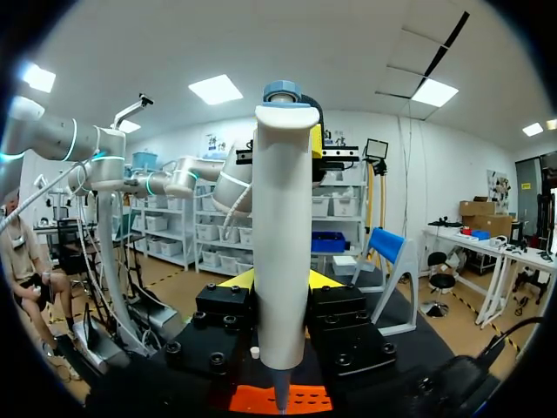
Q: Give the depth of the spot at [398, 181] relative to the camera. [m]
A: 2.43 metres
Q: Report the point-to-point distance between the spot at [146, 265] and the spot at [398, 181]. [m]
A: 4.36 metres
Q: The spot at [176, 279]: more than 1 metre from the lens or not?
A: Yes
Q: need distance the spot at [164, 199] to the spot at [335, 208]
[m]
A: 2.93 metres
Q: From the spot at [176, 279], how far is the spot at [132, 231] (m)?
A: 2.21 metres
